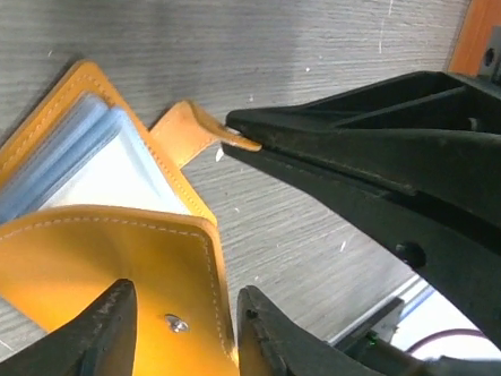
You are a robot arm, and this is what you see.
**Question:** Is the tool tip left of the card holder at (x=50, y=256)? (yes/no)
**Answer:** no

